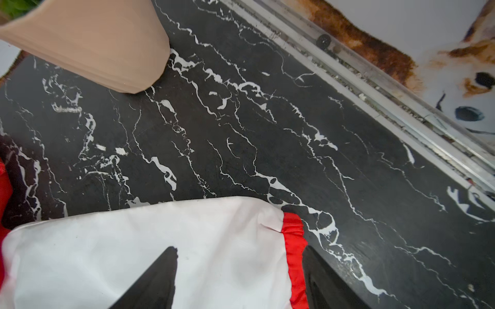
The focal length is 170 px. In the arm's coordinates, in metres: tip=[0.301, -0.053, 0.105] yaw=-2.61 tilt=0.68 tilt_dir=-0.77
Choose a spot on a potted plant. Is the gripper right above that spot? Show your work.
Potted plant: at (104, 39)
Going straight down, the gripper lands at: (258, 227)
Error right in the picture ≈ -0.131 m
Error up in the picture ≈ 0.157 m
Picture right, in the arm's axes = (cos(yaw), sin(yaw)) = (cos(-2.61), sin(-2.61)) = (-0.862, -0.507)
Picture up, in the arm's axes = (-sin(yaw), cos(yaw)) = (0.507, -0.862)
Move = error right * picture right + error up * picture up = -0.131 * (-0.862, -0.507) + 0.157 * (0.507, -0.862) = (0.193, -0.069) m
New position = tip + move = (0.301, -0.053) + (0.193, -0.069) = (0.494, -0.122) m
Distance to move = sqrt(0.193^2 + (-0.069)^2) = 0.205 m
Lined up (within 0.02 m)? 0.205 >= 0.02, so no
